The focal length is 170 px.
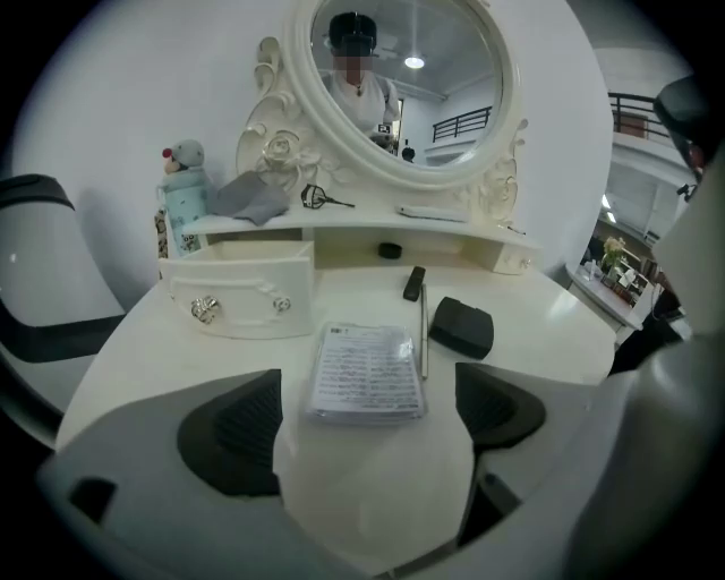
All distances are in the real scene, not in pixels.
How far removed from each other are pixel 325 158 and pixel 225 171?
0.611 ft

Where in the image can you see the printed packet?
[365, 373]

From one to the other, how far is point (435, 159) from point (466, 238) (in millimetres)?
6232

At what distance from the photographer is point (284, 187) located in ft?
0.86

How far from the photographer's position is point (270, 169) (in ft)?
0.78

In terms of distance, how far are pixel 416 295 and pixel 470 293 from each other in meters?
0.11

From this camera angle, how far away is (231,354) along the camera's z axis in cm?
12.8

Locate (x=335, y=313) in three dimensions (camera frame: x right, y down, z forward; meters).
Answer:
(-0.036, 0.031, 0.194)

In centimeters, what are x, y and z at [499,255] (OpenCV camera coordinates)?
(29.8, -7.1, 32.9)

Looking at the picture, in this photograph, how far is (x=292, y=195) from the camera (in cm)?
27.4

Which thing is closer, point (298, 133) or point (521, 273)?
point (298, 133)

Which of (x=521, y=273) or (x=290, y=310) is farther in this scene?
(x=521, y=273)

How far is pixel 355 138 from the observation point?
237 millimetres

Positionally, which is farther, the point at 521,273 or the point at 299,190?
the point at 521,273

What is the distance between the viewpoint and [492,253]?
344mm

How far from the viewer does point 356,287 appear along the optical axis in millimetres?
244

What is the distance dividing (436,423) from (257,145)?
0.43 meters

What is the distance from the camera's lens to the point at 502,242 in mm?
314
